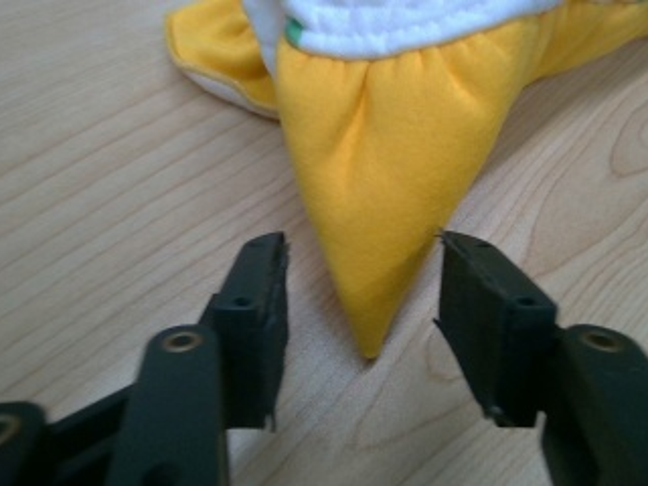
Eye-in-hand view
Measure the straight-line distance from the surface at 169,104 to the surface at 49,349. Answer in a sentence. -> The real-world distance between the surface at 169,104 and the surface at 49,349 is approximately 0.089 metres.
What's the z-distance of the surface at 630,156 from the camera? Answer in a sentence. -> From where the picture was taken, the surface at 630,156 is about 0.156 metres away.
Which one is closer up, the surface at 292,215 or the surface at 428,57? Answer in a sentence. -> For the surface at 292,215 versus the surface at 428,57, closer to the camera is the surface at 428,57.
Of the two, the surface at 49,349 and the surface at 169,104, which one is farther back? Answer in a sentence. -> Of the surface at 49,349 and the surface at 169,104, the more distant from the viewpoint is the surface at 169,104.
